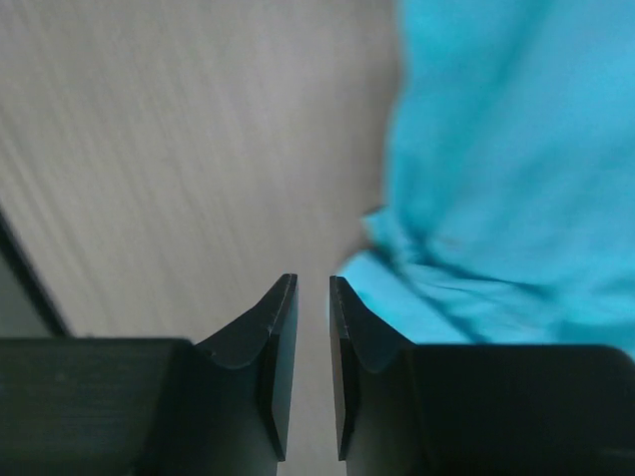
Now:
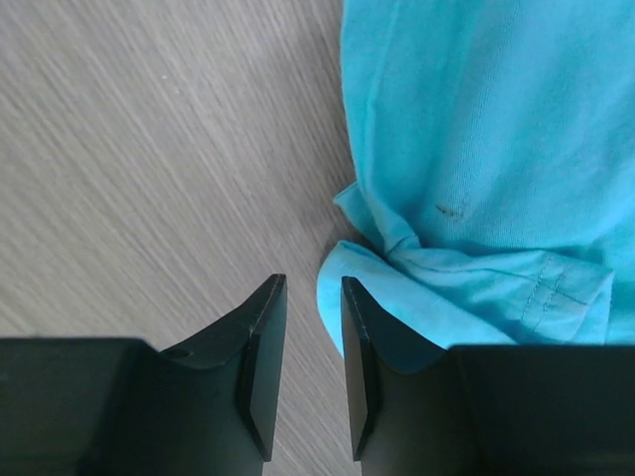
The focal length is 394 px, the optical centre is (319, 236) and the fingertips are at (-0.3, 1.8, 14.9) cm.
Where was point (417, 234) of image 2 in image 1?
[421, 254]
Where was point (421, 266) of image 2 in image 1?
[419, 278]
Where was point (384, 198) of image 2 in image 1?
[401, 223]
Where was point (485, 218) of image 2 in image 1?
[475, 252]
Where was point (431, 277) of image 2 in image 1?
[425, 288]
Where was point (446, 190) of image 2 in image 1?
[450, 226]
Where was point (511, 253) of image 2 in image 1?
[488, 280]
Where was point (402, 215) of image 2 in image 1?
[413, 238]
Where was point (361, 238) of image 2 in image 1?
[376, 250]
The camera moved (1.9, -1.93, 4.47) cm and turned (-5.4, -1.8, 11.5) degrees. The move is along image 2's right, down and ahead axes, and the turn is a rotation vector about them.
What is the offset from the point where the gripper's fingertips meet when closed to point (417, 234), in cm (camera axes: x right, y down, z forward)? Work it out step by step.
Match in image 1: (421, 254)
Lens distortion: small
Corrected for the turn = (421, 254) rotated by (5.4, 1.8, -11.5) degrees = (432, 195)
Parallax in y = 195 - 234 = -39 px
Pixels from centre = 195 - 236 = -41 px
Depth = (focal length * move down - pixels from centre * move ahead) / parallax = (394 * (-1.93) - (-41) * 4.47) / (-39) = (-760.42 - (-183.27)) / (-39) = -577.15 / (-39) = 14.8 cm
Right of the camera = (x - centre x) * depth / focal length = (417 - 319) * 14.8 / 394 = 3.7 cm
Down from the camera = (y - centre y) * depth / focal length = (234 - 236) * 14.8 / 394 = -0.1 cm
Offset = (right, down, depth) - fingertips = (3.7, -0.1, 14.8) - (-0.3, 1.8, 14.9) = (4.0, -1.9, -0.1) cm
Is that point where the fingertips would close? maybe
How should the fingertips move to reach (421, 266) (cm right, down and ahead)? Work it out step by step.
Match in image 1: (419, 278)
Lens distortion: small
Corrected for the turn = (419, 278) rotated by (5.4, 1.8, -11.5) degrees = (435, 219)
Parallax in y = 219 - 266 = -47 px
Pixels from centre = 219 - 236 = -17 px
Depth = (focal length * move down - pixels from centre * move ahead) / parallax = (394 * (-1.93) - (-17) * 4.47) / (-47) = (-760.42 - (-75.99)) / (-47) = -684.43 / (-47) = 14.6 cm
Right of the camera = (x - centre x) * depth / focal length = (421 - 319) * 14.6 / 394 = 3.8 cm
Down from the camera = (y - centre y) * depth / focal length = (266 - 236) * 14.6 / 394 = 1.1 cm
Offset = (right, down, depth) - fingertips = (3.8, 1.1, 14.6) - (-0.3, 1.8, 14.9) = (4.1, -0.7, -0.3) cm
Is that point where the fingertips would close? maybe
